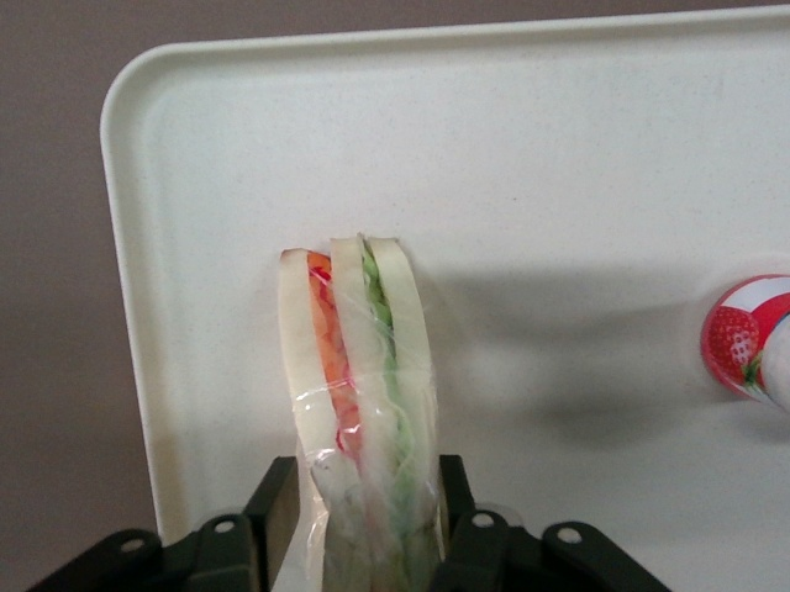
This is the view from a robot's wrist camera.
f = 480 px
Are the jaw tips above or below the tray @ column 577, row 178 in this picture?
below
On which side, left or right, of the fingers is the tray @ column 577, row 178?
right
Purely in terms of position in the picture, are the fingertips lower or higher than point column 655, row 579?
higher
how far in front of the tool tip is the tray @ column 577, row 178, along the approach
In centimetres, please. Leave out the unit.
3.6
